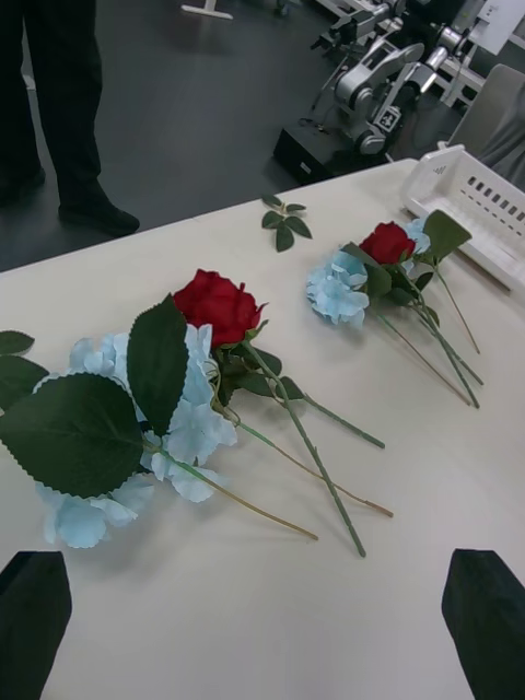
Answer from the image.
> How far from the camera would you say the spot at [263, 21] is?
The spot at [263, 21] sits about 459.3 cm away.
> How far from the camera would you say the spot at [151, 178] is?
The spot at [151, 178] sits about 207.7 cm away.
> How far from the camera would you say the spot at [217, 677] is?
The spot at [217, 677] sits about 32.4 cm away.
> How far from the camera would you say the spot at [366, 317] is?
The spot at [366, 317] sits about 67.7 cm away.
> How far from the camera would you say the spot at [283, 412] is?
The spot at [283, 412] sits about 50.3 cm away.
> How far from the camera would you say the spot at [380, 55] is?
The spot at [380, 55] sits about 218.0 cm away.
